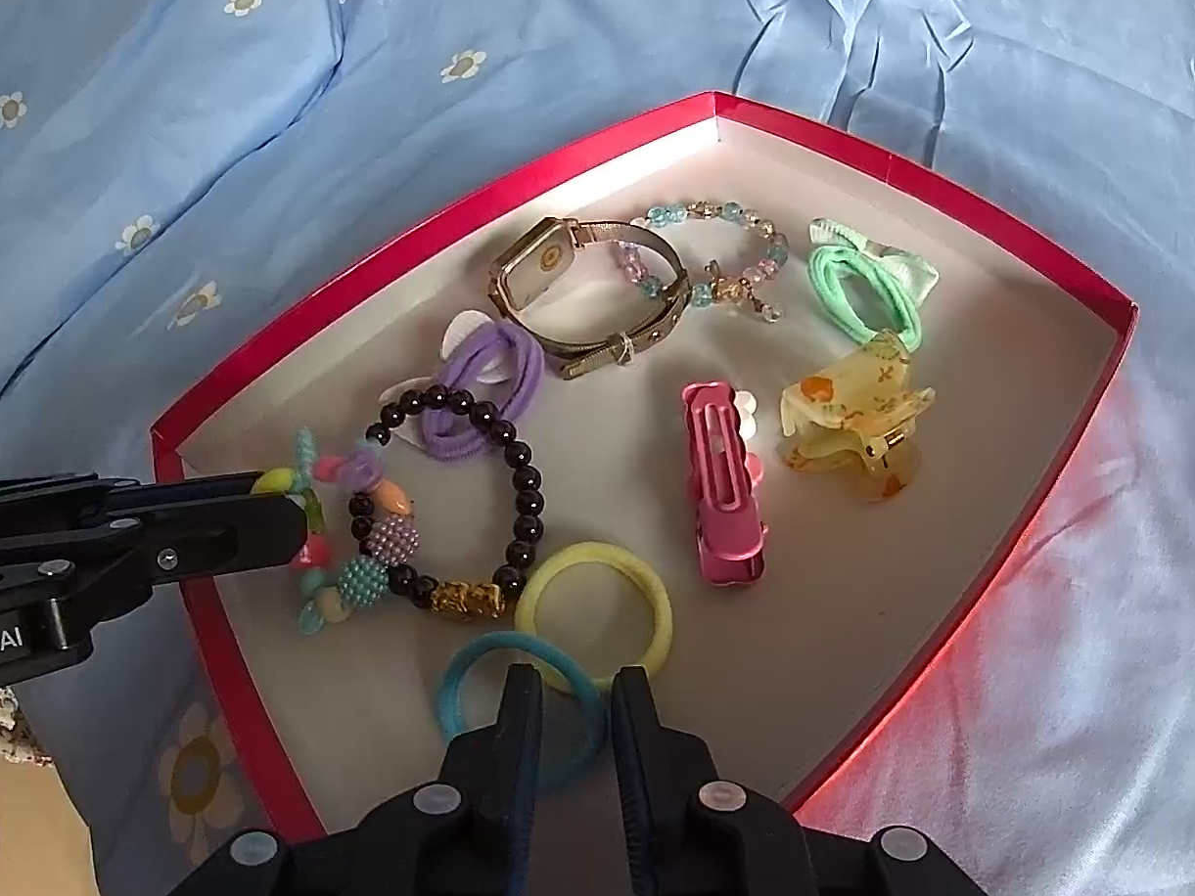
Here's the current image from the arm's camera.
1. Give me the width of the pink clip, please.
17 mm
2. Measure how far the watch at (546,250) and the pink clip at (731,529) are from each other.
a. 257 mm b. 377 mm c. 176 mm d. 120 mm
d. 120 mm
